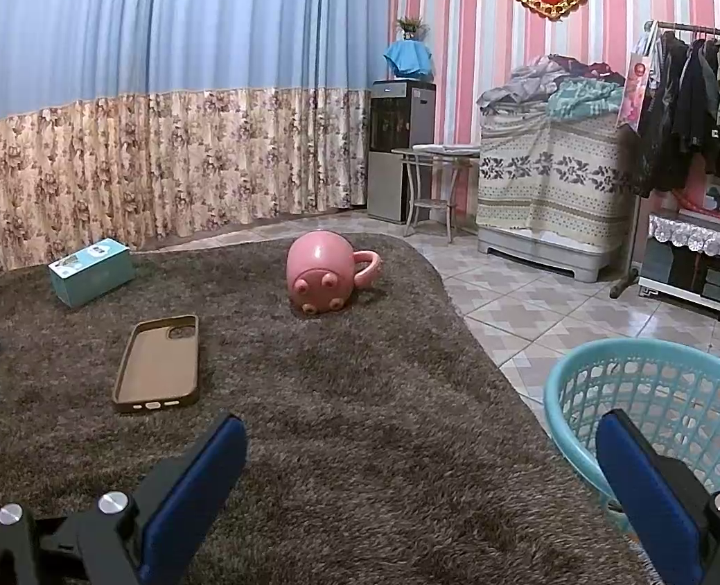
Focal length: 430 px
camera to the tiled floor seen at (527, 311) distance pls
In metres, please.
1.64

Find a light-blue plastic lattice basket. Give the pixel, then the depth in metres.
(673, 423), 0.36 metres

